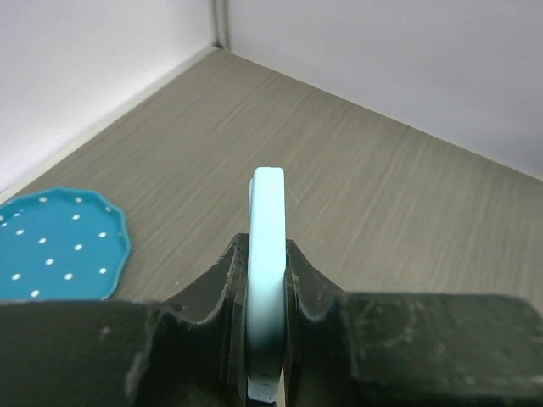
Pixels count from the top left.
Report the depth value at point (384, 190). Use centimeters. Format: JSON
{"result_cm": 47.7}

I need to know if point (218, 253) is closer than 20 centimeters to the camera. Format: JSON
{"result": false}

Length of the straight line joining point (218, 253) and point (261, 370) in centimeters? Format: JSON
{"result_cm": 31.5}

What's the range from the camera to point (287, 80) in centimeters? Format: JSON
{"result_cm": 61.8}

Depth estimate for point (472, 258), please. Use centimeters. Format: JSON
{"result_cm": 41.9}

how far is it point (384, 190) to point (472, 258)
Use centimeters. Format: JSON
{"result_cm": 14.1}

